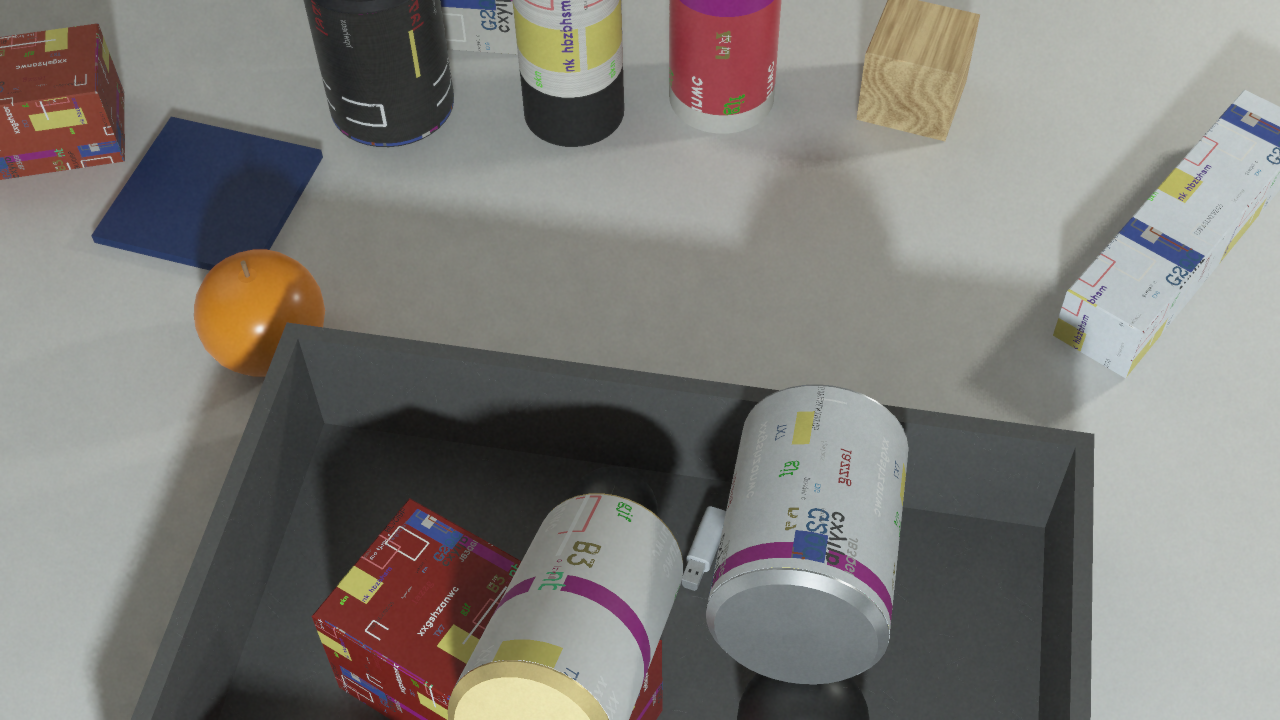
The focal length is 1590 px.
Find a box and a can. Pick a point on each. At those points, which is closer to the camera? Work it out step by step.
Box: at (1175, 238), depth ≈ 83.0 cm
Can: at (576, 618), depth ≈ 60.7 cm
Depths: 60.7 < 83.0
Closer: can
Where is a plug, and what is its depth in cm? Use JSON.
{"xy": [703, 547], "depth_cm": 75.3}
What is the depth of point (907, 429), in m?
0.72
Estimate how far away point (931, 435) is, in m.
0.72
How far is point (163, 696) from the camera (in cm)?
65.0
